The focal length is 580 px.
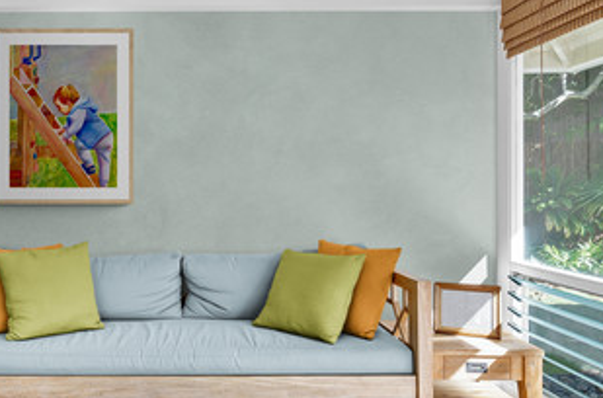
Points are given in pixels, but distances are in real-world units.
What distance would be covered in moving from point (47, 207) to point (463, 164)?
2.53 metres

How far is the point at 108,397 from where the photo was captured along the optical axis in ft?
8.09

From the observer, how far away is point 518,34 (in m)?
3.53

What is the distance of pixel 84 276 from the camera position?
287 centimetres

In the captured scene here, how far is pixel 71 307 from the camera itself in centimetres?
271

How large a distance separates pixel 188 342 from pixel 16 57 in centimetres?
198

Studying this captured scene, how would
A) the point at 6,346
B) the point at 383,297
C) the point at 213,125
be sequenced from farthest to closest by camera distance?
1. the point at 213,125
2. the point at 383,297
3. the point at 6,346

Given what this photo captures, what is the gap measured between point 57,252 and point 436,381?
2.20 meters

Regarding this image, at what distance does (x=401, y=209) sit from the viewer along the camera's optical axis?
366cm

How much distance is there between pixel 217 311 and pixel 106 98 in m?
1.41

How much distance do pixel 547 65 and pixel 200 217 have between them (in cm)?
212

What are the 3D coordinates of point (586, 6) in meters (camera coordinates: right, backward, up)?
(1.30, -3.02, 0.90)

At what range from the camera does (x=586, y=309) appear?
312cm

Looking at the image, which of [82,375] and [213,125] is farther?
[213,125]

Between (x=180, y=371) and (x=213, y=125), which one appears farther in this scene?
(x=213, y=125)

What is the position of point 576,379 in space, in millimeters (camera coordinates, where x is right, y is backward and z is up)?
(1347, -3202, -914)

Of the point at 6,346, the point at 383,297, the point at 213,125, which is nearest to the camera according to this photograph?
the point at 6,346

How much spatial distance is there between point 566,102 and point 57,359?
2.88 metres

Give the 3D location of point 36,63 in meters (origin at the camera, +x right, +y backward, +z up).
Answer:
(-1.57, -3.22, 0.81)

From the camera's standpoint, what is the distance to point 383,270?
9.77ft

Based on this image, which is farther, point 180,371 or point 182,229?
point 182,229

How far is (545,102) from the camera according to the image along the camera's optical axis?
3.51m

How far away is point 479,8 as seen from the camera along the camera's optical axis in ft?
12.2
